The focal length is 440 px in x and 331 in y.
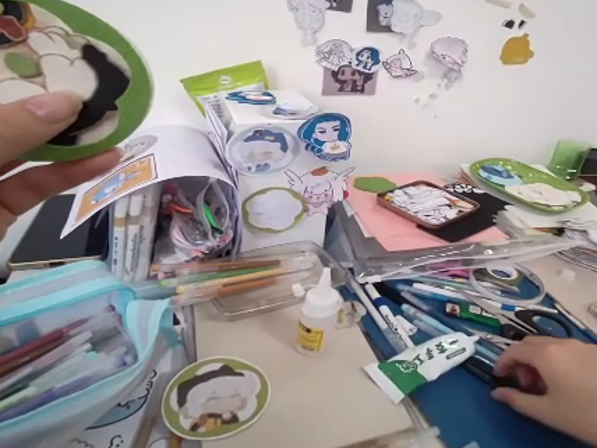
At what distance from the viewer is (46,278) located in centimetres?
36.5

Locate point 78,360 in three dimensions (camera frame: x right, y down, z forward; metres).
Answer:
(-0.141, 0.114, 0.354)

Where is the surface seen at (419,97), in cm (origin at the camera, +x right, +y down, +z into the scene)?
(18.8, -25.9, 63.1)

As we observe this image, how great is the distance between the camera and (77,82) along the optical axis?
0.142 m

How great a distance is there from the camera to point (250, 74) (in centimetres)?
52.6

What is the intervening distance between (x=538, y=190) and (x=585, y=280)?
0.566ft

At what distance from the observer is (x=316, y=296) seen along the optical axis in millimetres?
359

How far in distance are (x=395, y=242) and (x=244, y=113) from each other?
0.233 meters

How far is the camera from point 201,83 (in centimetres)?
52.9

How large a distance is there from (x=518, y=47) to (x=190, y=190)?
55.8 centimetres

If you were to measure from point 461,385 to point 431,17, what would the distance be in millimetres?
569

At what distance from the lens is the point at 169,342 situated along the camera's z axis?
1.374 ft

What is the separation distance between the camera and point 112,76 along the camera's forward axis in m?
0.141

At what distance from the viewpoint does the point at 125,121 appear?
151mm

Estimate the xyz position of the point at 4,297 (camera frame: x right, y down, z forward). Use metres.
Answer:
(-0.193, 0.059, 0.354)

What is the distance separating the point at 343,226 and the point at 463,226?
0.454 feet

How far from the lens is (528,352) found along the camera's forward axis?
0.335m
